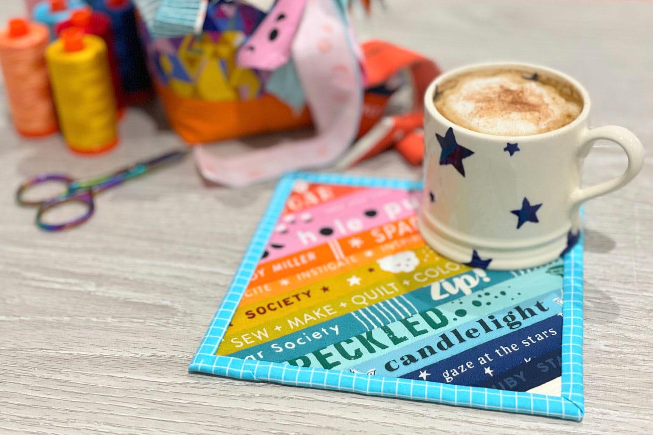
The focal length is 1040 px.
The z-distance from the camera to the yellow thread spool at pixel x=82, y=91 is 72.1 cm.
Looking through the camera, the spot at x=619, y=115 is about 76.1 cm away.
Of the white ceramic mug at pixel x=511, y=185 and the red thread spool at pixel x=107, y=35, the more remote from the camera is the red thread spool.
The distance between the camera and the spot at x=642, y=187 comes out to 68.9 cm.
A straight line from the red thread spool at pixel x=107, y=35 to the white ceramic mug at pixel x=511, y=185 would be 33.7 cm long.
